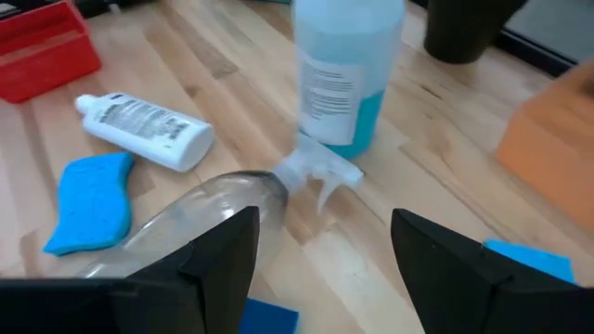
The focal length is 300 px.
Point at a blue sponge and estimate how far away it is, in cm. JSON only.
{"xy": [96, 216], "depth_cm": 29.0}
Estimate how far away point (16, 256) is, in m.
0.289
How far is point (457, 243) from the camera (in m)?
0.075
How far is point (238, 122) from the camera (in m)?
0.375
